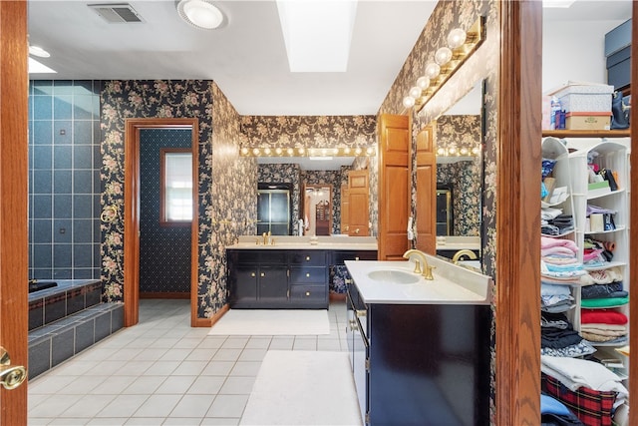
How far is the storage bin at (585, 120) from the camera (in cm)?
185.4
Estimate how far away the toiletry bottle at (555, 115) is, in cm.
188.7
